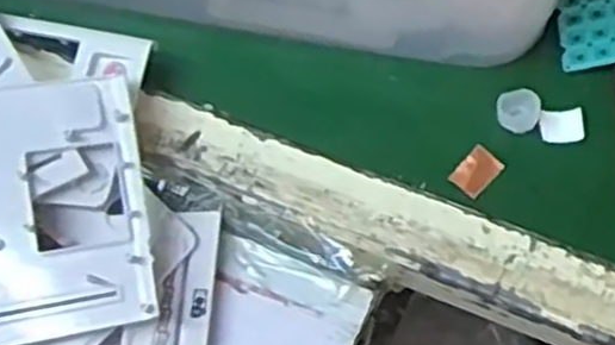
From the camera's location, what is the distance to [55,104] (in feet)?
1.623

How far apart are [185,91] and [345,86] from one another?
0.100 meters

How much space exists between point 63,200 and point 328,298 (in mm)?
157

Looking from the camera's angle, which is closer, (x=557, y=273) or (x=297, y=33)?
(x=557, y=273)

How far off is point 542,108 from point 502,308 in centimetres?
13.0

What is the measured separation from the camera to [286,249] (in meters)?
0.510

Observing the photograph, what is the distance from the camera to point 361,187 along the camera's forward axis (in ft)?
1.669

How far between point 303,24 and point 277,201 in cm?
10.9

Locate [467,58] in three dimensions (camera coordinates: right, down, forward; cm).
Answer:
(10.3, -7.2, 54.8)

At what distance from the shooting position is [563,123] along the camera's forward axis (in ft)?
1.722

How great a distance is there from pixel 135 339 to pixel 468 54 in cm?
26.4

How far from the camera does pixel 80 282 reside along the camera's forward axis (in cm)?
46.9

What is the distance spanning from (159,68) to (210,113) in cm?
3.9

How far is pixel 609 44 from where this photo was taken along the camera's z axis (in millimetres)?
530

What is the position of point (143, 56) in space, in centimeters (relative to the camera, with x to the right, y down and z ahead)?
(-9.5, -6.8, 53.1)

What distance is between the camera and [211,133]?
1.745 ft

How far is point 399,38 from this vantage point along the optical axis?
537mm

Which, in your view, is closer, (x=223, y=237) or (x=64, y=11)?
(x=223, y=237)

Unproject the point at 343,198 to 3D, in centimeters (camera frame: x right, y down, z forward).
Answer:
(2.2, 1.5, 50.6)

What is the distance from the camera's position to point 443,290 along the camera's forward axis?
0.497 m
